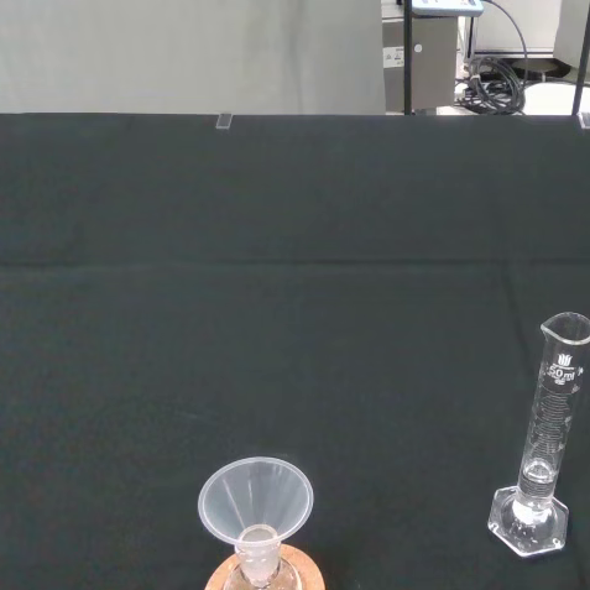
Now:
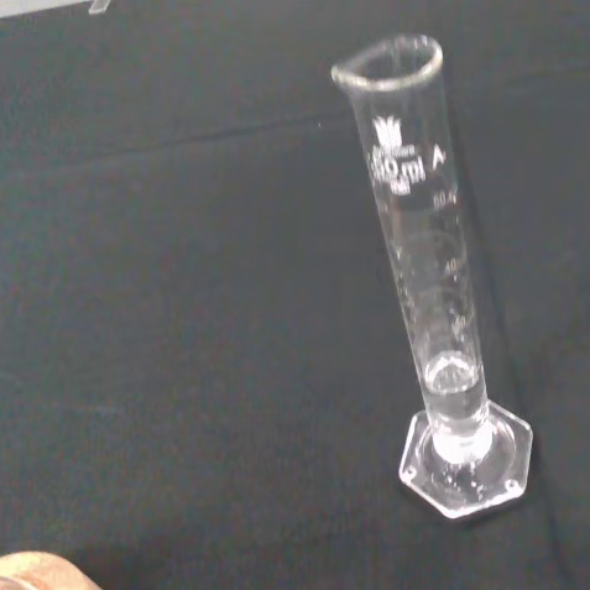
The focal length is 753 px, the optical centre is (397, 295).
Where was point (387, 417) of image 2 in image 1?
[477, 488]
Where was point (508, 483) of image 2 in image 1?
[554, 540]
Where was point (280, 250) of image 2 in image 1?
[394, 360]
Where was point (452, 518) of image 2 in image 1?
[521, 556]
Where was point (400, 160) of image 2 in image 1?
[564, 371]
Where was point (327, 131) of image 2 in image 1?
[420, 274]
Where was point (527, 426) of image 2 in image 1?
[565, 506]
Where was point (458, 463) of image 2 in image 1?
[528, 523]
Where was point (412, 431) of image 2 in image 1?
[495, 499]
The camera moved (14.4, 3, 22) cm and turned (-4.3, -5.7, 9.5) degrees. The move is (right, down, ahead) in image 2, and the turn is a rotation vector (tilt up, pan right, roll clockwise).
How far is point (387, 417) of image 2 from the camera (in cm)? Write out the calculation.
Match in image 1: (477, 488)
Lens distortion: small
With the camera's turn undone = (477, 488) rotated by (4.3, 5.7, -9.5) degrees = (578, 410)
Disparity in x = 578 - 387 = 191 px
Pixels from centre = 578 - 397 = 181 px
Depth = (focal length · move right - pixels from centre · move ahead) / disparity = (753 · 14.4 - 181 · 22) / 191 = (10843.2 - 3982) / 191 = 6861.2 / 191 = 35.9 cm
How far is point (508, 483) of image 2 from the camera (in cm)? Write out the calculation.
Match in image 1: (554, 540)
Lens distortion: small
With the camera's turn undone = (554, 540) rotated by (4.3, 5.7, -9.5) degrees = (664, 450)
Disparity in x = 664 - 508 = 156 px
Pixels from centre = 664 - 397 = 267 px
Depth = (focal length · move right - pixels from centre · move ahead) / disparity = (753 · 14.4 - 267 · 22) / 156 = (10843.2 - 5874) / 156 = 4969.2 / 156 = 31.9 cm
